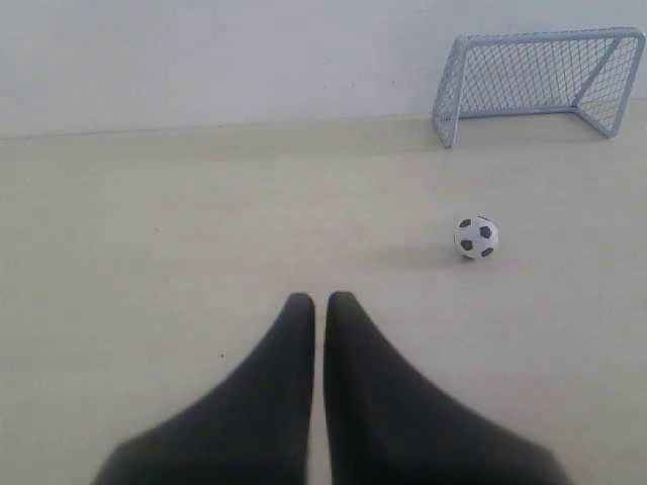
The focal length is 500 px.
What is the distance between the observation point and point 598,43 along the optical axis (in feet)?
2.028

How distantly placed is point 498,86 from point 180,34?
0.409 m

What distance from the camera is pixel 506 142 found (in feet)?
1.978

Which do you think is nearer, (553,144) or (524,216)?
(524,216)

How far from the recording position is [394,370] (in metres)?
0.081

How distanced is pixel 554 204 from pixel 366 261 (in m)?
0.204

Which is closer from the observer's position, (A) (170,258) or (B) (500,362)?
(B) (500,362)

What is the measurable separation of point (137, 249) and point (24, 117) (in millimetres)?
350

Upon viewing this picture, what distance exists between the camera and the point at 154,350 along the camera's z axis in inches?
13.85

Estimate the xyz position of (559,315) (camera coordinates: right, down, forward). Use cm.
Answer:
(17.2, 6.9, 36.3)

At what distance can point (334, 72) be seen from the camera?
648 millimetres

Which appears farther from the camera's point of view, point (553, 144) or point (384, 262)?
point (553, 144)

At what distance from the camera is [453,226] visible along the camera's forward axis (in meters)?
0.461

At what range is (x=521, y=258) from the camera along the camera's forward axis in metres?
0.418

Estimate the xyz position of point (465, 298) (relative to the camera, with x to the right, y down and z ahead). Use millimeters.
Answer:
(110, 60, 381)

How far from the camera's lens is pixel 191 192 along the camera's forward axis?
1.754 feet

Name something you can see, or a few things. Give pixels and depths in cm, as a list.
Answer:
- goal (539,82): 65.4 cm
- ball (474,235): 39.9 cm

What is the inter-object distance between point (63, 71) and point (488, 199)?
53.4 cm
